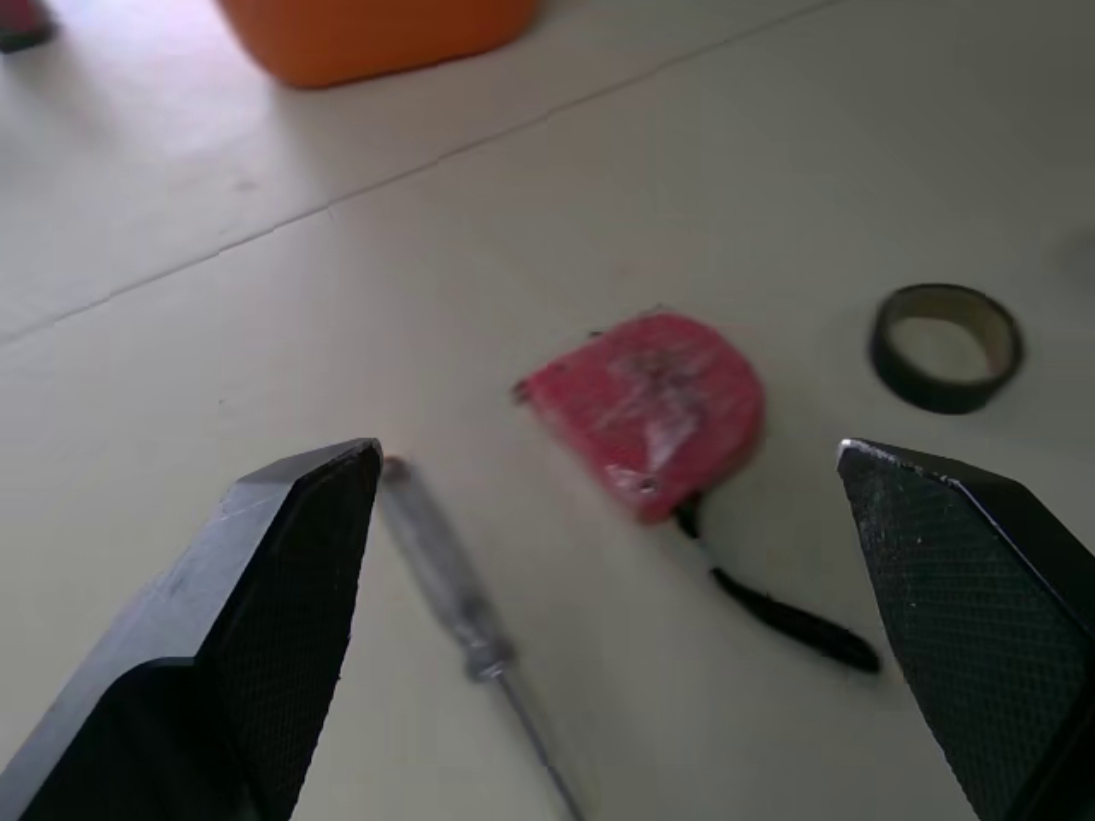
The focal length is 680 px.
1. If I'm looking through this camera, how far away is the red tape measure? Use centimeters. Roughly is fine. Spell it out.
nineteen centimetres
2. open gripper how much for the black tape roll? Use centimeters. Roughly is fine. Spell it out.
four centimetres
3. Determine whether the red tape measure is wider than 2 centimetres. Yes or no?
yes
